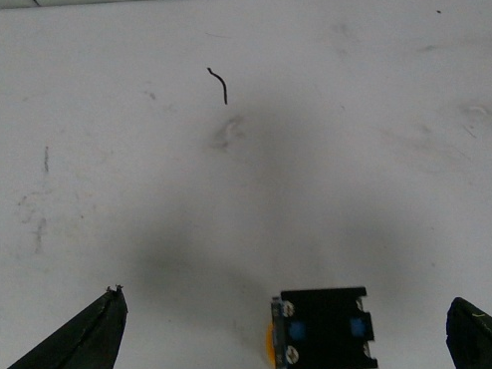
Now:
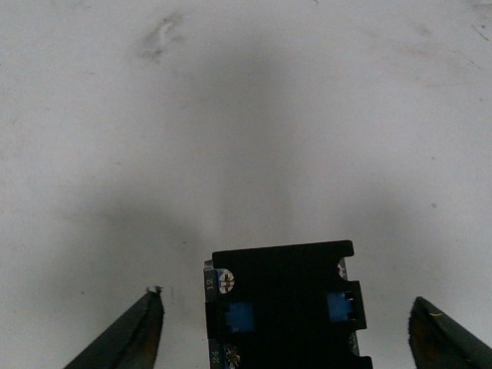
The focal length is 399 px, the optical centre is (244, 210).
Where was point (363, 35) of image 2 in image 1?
[378, 133]
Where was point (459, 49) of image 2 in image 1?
[453, 144]
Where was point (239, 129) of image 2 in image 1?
[285, 203]
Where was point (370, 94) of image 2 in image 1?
[384, 178]
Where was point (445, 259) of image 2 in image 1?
[442, 307]
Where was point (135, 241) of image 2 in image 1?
[208, 284]
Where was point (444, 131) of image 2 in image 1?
[441, 207]
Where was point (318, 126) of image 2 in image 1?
[344, 202]
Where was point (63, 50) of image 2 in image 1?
[157, 142]
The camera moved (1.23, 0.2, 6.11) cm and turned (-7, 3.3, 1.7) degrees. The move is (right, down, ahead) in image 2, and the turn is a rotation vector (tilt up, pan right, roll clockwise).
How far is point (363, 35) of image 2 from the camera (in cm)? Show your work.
In image 1: (378, 133)
Lens distortion: small
Corrected for the turn = (378, 133) rotated by (7, -3.3, -1.7) degrees = (354, 79)
Parallax in y = 79 − 35 = 44 px
Pixels from centre = 79 − 210 = -131 px
Depth = (focal length × move down − pixels from centre × move ahead) / parallax = (399 × 0.2 − (-131) × 6.11) / 44 = (79.8 − (-800.41)) / 44 = 880.21 / 44 = 20.0 cm
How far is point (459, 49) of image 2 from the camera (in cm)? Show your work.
In image 1: (453, 144)
Lens distortion: small
Corrected for the turn = (453, 144) rotated by (7, -3.3, -1.7) degrees = (427, 89)
Parallax in y = 89 − 49 = 40 px
Pixels from centre = 89 − 210 = -121 px
Depth = (focal length × move down − pixels from centre × move ahead) / parallax = (399 × 0.2 − (-121) × 6.11) / 40 = (79.8 − (-739.31)) / 40 = 819.11 / 40 = 20.5 cm
